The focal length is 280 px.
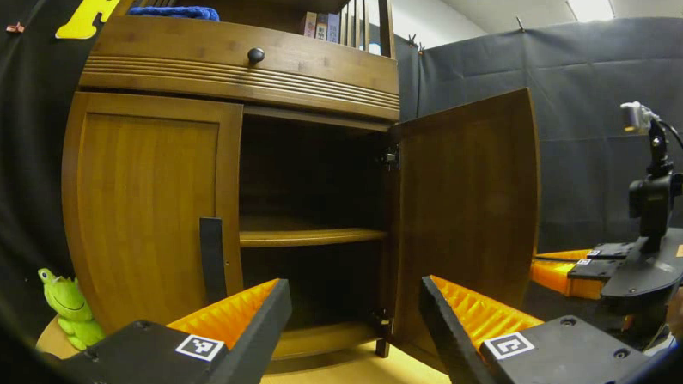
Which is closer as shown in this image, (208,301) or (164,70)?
(164,70)

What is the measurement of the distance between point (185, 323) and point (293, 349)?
0.479 meters

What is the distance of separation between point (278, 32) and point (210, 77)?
157 mm

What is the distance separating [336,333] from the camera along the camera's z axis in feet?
1.791

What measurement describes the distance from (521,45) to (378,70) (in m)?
1.100

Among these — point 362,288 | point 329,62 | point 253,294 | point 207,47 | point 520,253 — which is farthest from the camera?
point 362,288

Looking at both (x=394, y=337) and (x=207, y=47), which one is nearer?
(x=207, y=47)

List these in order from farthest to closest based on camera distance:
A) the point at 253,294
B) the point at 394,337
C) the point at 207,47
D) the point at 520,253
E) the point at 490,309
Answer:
the point at 394,337, the point at 207,47, the point at 520,253, the point at 253,294, the point at 490,309

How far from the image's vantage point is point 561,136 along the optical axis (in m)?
0.877

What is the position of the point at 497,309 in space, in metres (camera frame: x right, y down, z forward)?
(0.068, 0.064, 0.100)

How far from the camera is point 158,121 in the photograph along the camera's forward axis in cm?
31.4

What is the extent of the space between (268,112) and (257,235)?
8.73 inches

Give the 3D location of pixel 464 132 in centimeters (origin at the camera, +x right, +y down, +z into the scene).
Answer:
(18.2, -9.5, 36.8)

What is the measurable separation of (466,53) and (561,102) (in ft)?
2.043

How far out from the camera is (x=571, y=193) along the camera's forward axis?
0.844 meters

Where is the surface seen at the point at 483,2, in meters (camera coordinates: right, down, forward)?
(1.476, -2.147, 1.889)

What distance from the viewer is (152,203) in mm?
321

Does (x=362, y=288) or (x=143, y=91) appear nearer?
(x=143, y=91)

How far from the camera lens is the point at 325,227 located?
1.751ft

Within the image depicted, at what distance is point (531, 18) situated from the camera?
6.370 feet

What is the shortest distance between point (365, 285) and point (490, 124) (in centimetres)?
47.3

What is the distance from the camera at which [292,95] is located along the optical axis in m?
0.405

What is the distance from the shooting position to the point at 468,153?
0.361 m
